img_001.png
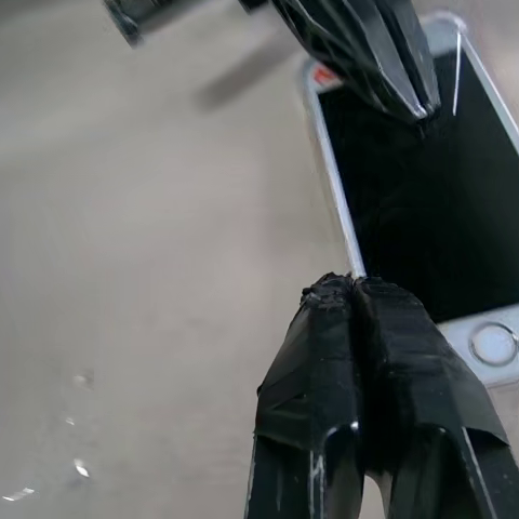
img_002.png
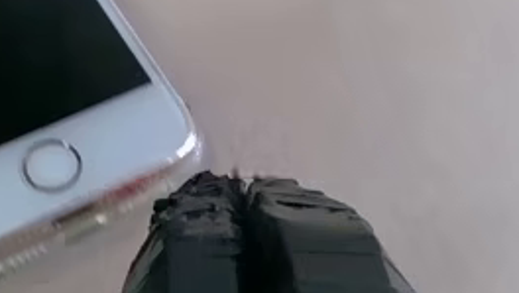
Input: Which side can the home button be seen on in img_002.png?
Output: left
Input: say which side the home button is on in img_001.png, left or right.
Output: right
